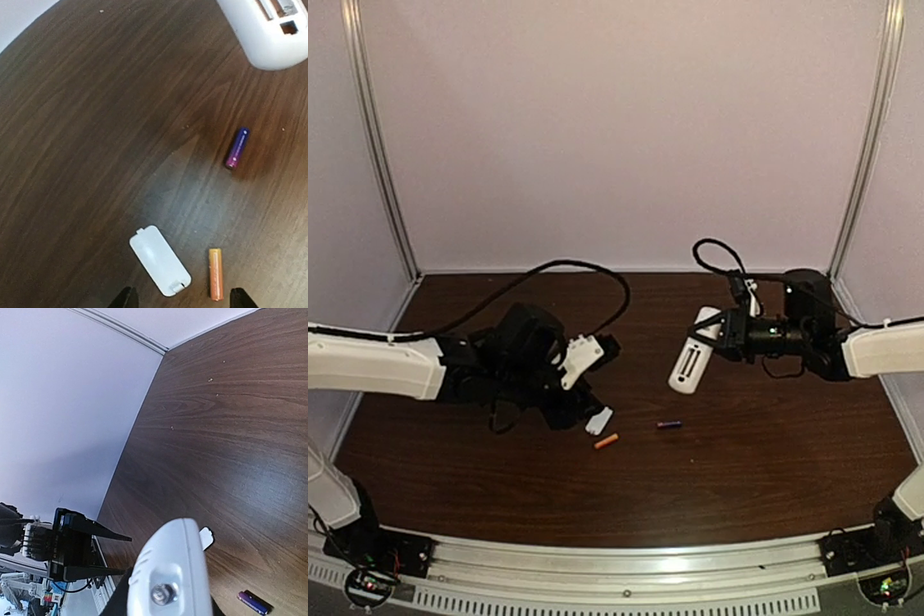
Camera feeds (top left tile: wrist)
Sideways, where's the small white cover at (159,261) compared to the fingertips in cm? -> Left by 2.0 cm.
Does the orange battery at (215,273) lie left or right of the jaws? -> Right.
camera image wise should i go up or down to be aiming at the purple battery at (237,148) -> Up.
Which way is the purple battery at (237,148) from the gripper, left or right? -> Right.
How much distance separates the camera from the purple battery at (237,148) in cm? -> 21.9 cm.
